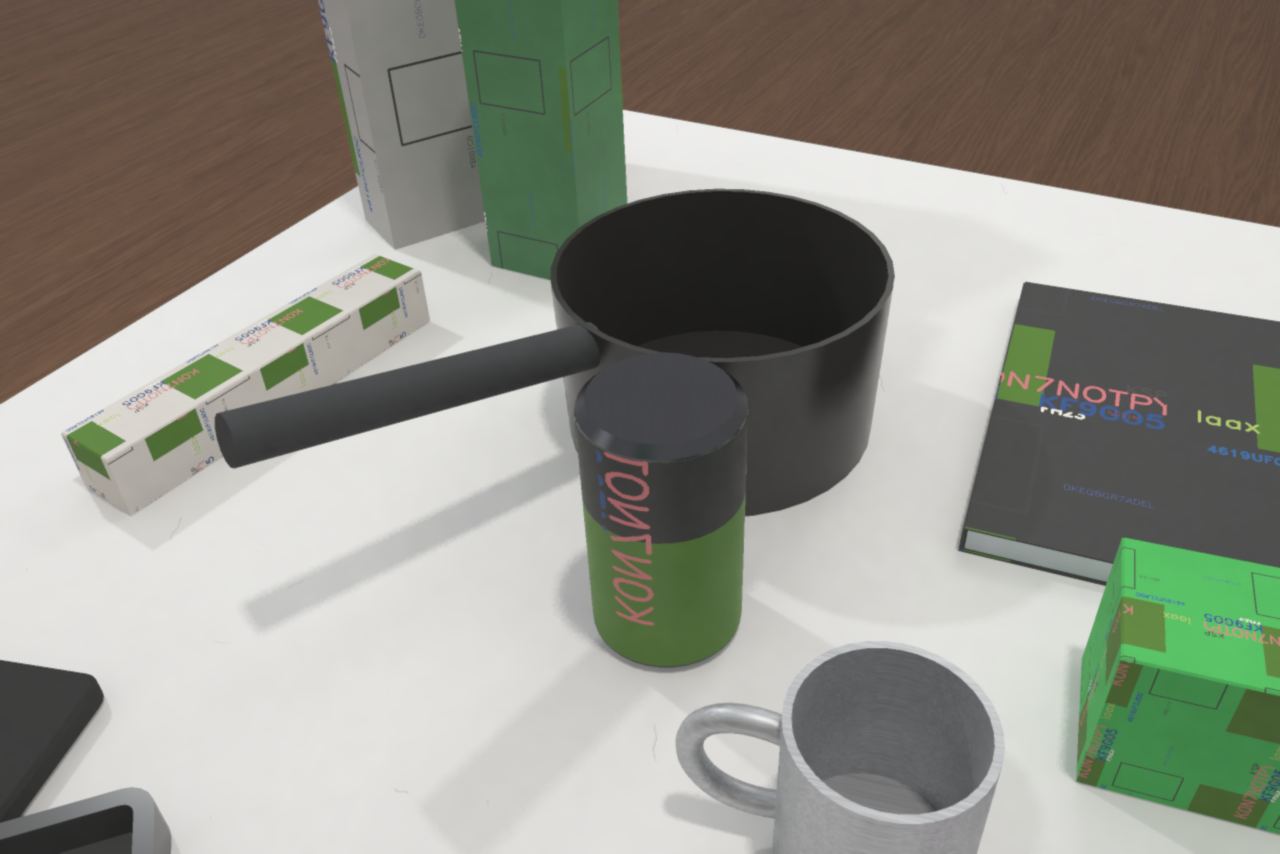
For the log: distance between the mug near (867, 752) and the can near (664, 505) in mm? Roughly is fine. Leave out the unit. 120
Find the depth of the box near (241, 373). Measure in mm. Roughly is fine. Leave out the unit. 578
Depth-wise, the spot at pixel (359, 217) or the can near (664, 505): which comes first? can near (664, 505)
